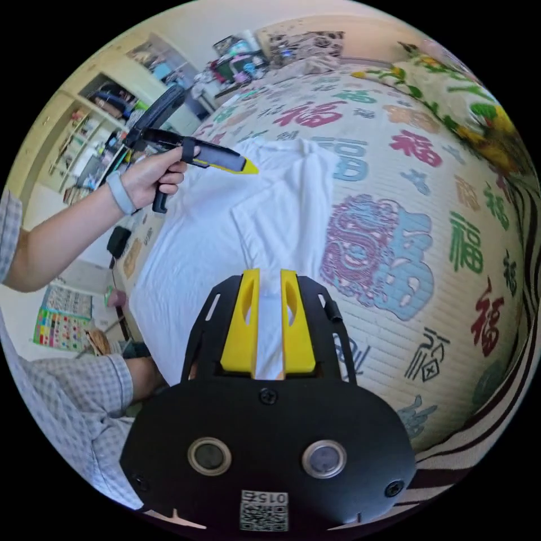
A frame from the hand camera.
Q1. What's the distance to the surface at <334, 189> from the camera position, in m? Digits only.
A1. 0.250

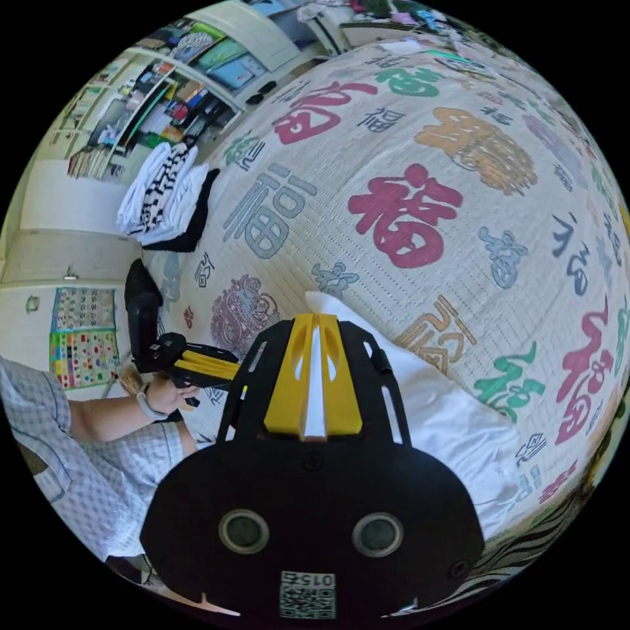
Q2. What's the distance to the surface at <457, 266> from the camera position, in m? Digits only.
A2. 0.165

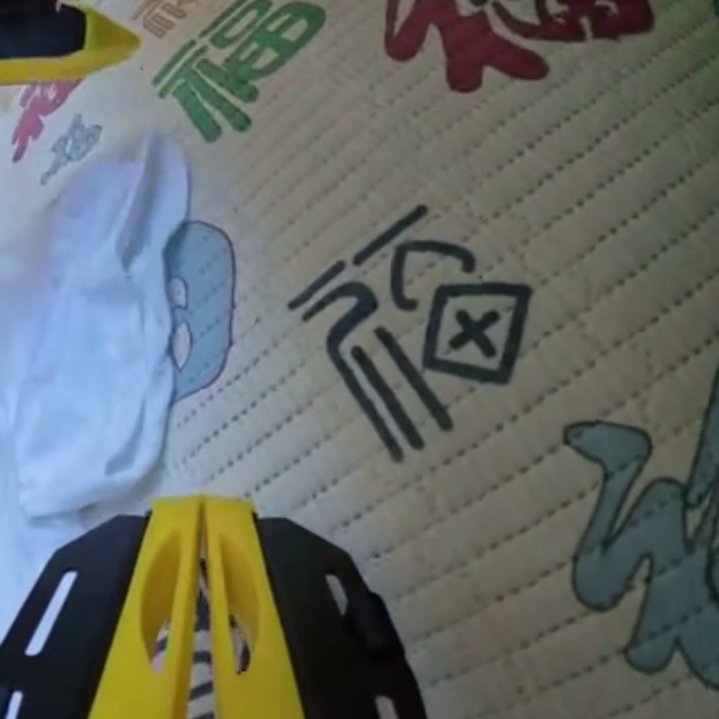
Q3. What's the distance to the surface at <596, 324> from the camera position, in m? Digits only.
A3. 0.155

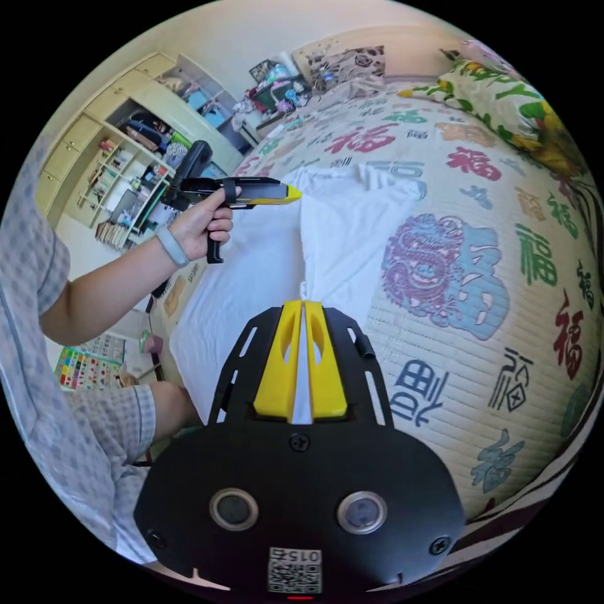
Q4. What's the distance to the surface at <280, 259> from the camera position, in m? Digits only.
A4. 0.350

